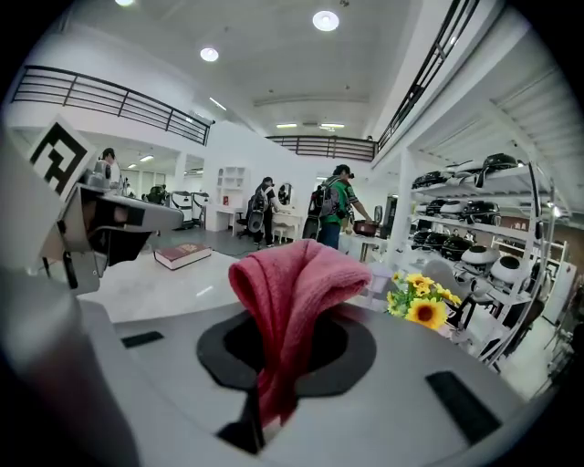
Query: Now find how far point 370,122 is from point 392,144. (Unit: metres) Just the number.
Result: 2.963
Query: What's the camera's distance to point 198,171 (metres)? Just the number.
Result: 3.752
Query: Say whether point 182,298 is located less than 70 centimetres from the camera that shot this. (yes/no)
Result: yes
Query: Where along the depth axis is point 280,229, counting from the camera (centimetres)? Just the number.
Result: 331.7
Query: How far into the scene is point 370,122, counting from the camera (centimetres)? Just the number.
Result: 398.1
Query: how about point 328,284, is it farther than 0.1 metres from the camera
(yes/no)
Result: no
